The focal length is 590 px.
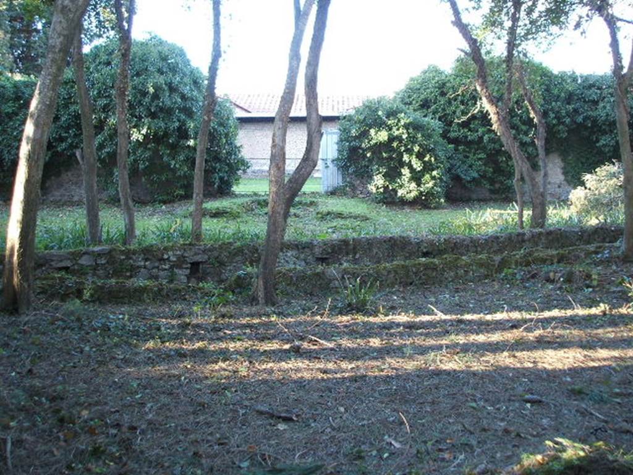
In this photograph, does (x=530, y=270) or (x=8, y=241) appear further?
(x=530, y=270)

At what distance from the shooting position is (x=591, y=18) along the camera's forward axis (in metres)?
9.16

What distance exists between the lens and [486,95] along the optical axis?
33.8 ft

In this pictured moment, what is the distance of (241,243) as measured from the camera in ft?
28.6

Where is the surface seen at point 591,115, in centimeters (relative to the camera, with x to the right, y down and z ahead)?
(863, -381, 1850)

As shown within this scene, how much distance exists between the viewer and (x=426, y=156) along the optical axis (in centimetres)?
1581

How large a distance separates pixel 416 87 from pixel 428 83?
1.19 feet

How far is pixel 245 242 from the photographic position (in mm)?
8812

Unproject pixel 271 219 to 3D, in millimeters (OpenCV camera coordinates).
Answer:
(-513, -199, 6652)

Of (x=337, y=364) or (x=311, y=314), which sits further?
(x=311, y=314)

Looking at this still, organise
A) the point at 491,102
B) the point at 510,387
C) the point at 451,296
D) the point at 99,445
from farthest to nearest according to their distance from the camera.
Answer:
the point at 491,102
the point at 451,296
the point at 510,387
the point at 99,445

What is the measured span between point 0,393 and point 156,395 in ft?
3.13

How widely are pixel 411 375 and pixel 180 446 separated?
6.29 ft

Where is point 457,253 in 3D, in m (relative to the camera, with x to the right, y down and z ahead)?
(2.37, 0.26, 9.90)

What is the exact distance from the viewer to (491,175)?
18.2m

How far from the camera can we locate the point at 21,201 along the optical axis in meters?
5.30

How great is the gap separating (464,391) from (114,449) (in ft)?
7.81

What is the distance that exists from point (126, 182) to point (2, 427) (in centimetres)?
594

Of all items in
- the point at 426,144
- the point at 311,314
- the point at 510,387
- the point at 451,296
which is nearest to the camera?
the point at 510,387

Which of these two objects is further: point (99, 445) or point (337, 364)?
point (337, 364)

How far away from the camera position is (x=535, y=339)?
541 centimetres

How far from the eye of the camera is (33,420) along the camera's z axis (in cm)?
345

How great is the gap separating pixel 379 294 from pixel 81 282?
12.5 feet
